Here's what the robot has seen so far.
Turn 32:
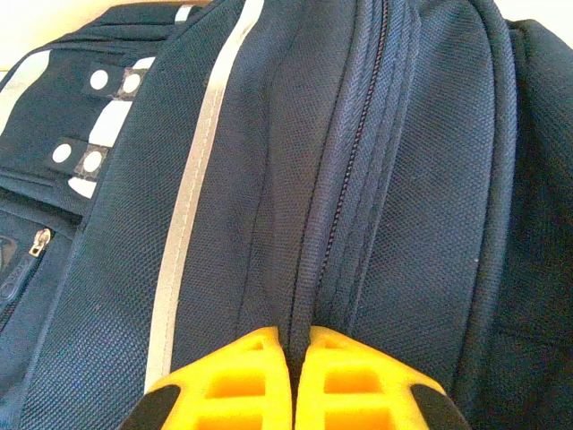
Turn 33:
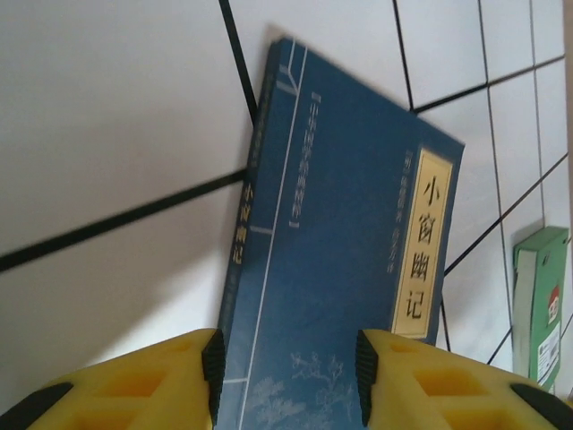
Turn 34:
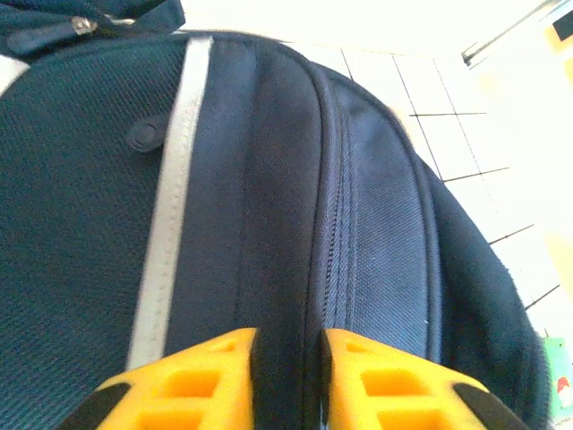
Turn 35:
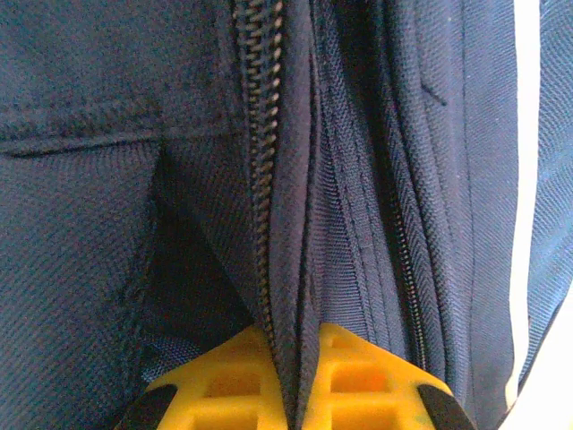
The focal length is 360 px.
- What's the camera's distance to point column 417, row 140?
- 7.6 cm
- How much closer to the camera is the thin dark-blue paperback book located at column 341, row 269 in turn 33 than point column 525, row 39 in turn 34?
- 45.5 cm
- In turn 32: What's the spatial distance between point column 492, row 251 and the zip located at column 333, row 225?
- 4.4 cm
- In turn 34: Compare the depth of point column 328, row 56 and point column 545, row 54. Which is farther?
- Point column 545, row 54
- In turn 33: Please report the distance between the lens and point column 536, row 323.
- 29.1 cm
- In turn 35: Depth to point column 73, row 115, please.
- 6.6 cm
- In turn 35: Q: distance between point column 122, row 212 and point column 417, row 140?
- 6.2 cm
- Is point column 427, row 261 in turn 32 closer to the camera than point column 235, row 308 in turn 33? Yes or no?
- Yes
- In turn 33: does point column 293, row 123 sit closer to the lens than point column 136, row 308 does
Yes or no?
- No
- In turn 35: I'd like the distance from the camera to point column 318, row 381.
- 6.5 cm
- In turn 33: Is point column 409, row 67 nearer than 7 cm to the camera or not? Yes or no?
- No
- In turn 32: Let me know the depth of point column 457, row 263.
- 9.1 cm
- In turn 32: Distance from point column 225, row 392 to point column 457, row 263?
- 6.4 cm
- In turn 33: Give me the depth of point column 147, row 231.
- 10.2 cm
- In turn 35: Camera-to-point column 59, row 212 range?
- 6.3 cm
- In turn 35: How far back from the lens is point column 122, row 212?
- 6.8 cm
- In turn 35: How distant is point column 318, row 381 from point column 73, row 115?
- 6.7 cm
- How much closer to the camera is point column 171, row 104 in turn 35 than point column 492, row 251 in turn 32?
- 2.4 cm
